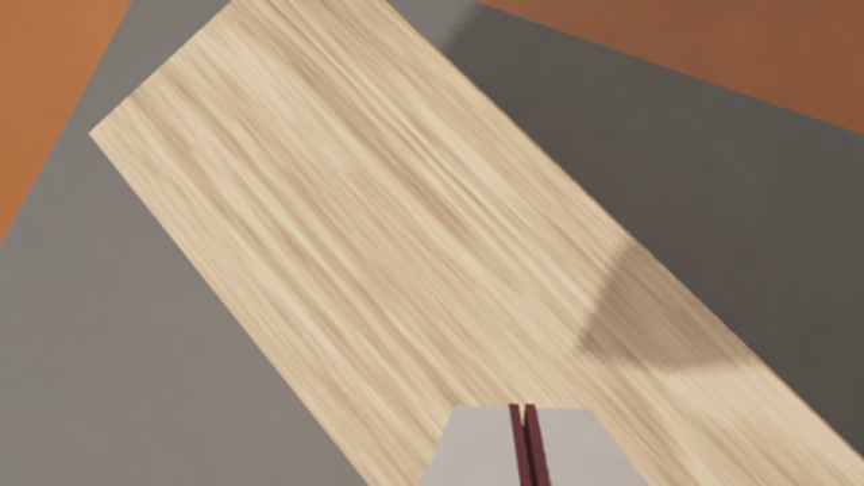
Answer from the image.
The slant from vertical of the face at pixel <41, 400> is 90°.
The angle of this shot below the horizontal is 76°.
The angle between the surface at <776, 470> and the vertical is 90°.
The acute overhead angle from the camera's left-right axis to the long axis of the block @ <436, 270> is 48°.
